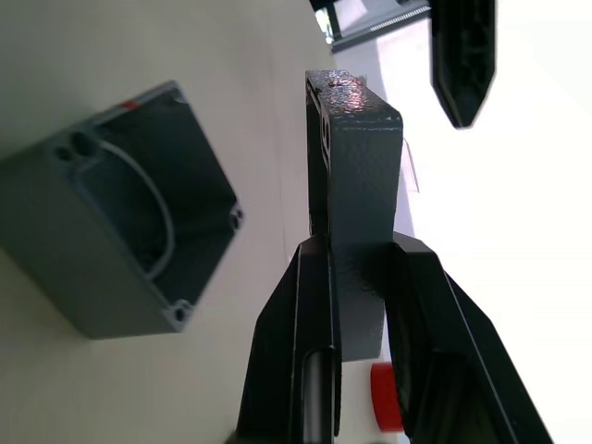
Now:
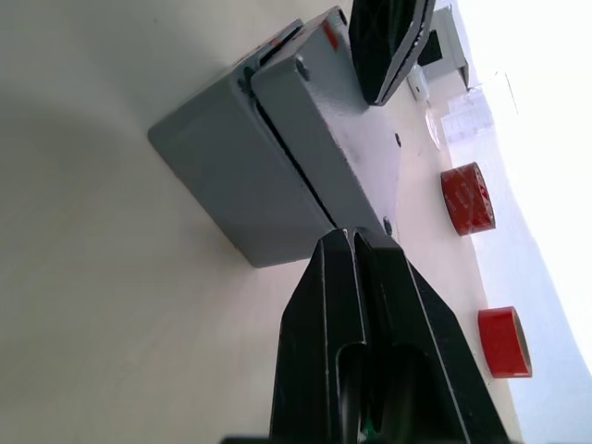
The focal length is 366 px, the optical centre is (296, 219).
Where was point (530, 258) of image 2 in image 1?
hidden
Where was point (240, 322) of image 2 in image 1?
[49, 406]
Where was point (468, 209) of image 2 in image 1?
hidden
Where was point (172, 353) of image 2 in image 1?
out of view
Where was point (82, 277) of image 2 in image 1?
out of view
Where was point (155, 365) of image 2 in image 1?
out of view
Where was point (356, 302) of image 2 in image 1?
on the gripper
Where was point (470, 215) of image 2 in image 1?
hidden
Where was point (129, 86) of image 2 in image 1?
out of view
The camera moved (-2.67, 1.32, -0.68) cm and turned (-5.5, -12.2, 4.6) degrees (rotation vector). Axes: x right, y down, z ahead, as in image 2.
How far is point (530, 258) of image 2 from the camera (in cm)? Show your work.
In image 1: hidden, so can't triangulate
Depth by eye ≈ 68.3 cm
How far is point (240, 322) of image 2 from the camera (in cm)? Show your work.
In image 1: (49, 406)
Lens distortion: small
Without the rotation = (49, 406) rotated by (5.5, 12.2, -4.6) degrees = (169, 361)
Shift in x = 169 - 240 = -71 px
Pixels from centre = 169 - 296 = -127 px
Depth = (focal length × move right - pixels from centre × move ahead) / shift = (366 × (-2.67) - (-127) × (-0.68)) / (-71) = (-977.22 - 86.36) / (-71) = -1063.58 / (-71) = 15.0 cm
